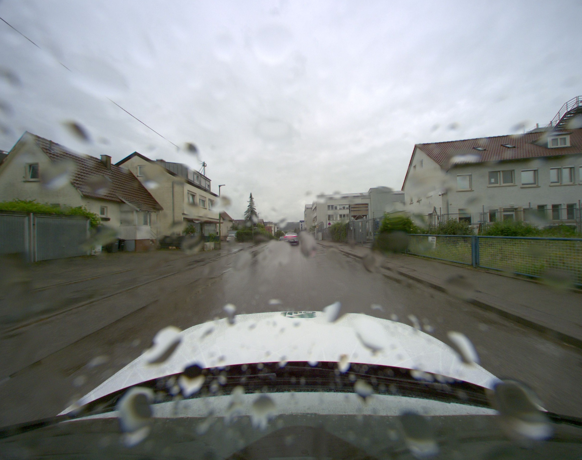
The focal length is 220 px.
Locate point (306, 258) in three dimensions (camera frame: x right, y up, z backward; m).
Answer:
(0.64, -1.68, -12.47)

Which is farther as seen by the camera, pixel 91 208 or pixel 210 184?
pixel 210 184

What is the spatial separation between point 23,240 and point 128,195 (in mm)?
8385

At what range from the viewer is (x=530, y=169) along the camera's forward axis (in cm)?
1868

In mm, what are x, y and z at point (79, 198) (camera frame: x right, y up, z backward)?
(-13279, 1812, -13430)

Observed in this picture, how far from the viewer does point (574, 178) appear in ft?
59.5

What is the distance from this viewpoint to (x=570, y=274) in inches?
192

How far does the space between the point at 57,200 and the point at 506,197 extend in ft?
110

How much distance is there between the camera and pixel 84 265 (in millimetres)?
9817

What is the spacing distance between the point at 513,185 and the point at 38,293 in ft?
96.2

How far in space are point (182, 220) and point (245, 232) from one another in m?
24.6

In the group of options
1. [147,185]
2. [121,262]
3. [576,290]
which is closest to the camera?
[576,290]

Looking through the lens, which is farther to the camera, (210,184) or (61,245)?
(210,184)

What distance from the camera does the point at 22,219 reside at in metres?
10.0

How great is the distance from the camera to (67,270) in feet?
28.8

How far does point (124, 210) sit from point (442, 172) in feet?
88.0

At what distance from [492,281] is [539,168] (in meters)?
21.4

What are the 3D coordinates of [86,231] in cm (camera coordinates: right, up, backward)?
(-1260, -15, -1317)

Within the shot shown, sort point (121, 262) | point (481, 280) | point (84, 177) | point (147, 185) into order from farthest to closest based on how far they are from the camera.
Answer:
point (147, 185), point (84, 177), point (121, 262), point (481, 280)

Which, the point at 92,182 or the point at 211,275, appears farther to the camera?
the point at 92,182

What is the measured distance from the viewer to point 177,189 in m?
21.2

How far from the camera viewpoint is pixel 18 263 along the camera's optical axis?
32.2 feet

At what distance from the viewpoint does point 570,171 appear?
1826 cm
